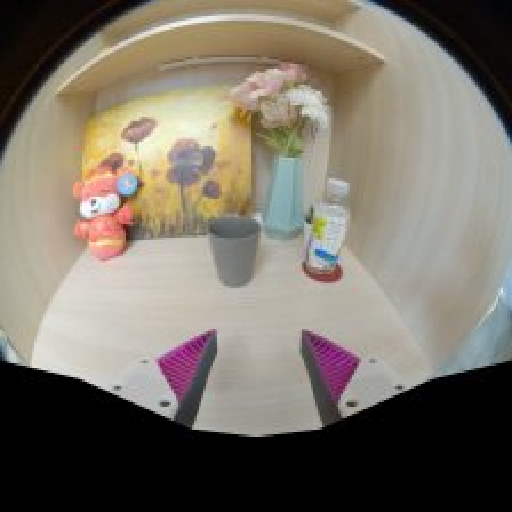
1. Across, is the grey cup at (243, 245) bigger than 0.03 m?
yes
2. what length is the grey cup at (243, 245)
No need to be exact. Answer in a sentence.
I make the grey cup at (243, 245) about 0.12 m.
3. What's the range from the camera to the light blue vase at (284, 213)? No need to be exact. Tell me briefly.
Looks like 0.43 m.
